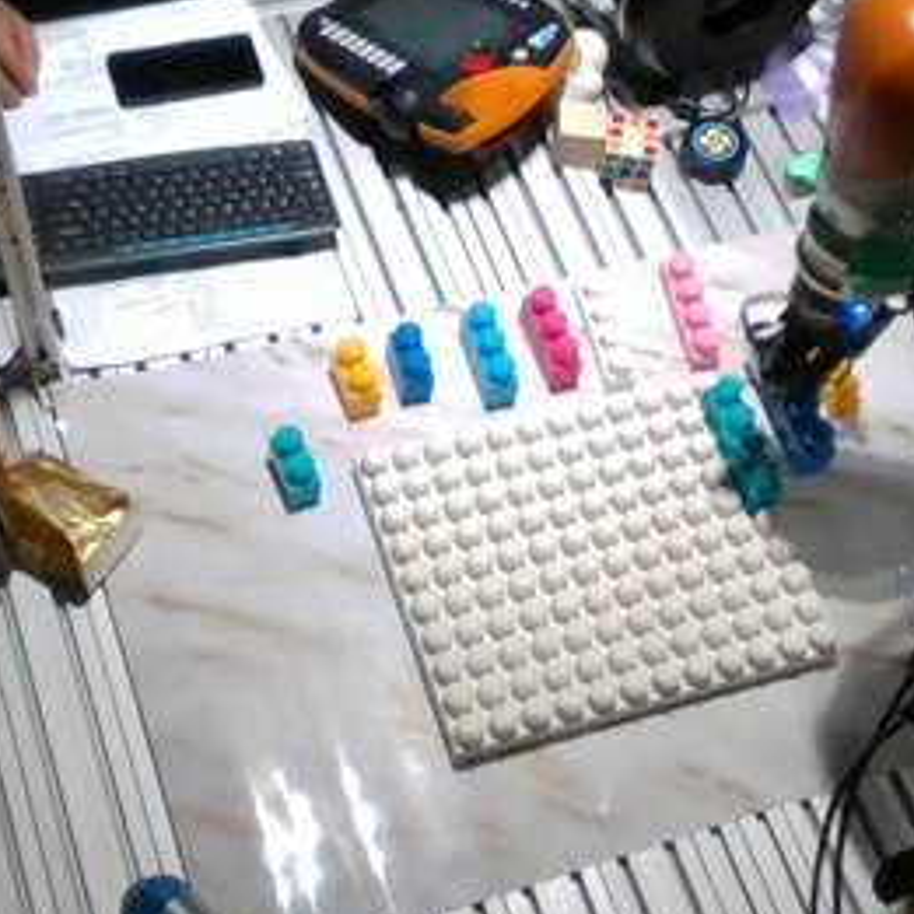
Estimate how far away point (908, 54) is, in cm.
108.0
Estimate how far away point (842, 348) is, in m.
1.406
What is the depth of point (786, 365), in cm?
141.2
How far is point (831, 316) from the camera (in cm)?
133.0
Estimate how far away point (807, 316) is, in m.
1.346
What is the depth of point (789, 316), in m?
1.369
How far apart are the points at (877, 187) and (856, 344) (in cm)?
26.1
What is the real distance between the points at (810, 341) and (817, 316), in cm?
4.3
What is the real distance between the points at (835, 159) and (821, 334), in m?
0.202
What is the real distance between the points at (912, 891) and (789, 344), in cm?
57.9
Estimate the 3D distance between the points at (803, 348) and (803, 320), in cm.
3.6
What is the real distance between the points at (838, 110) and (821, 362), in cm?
32.6
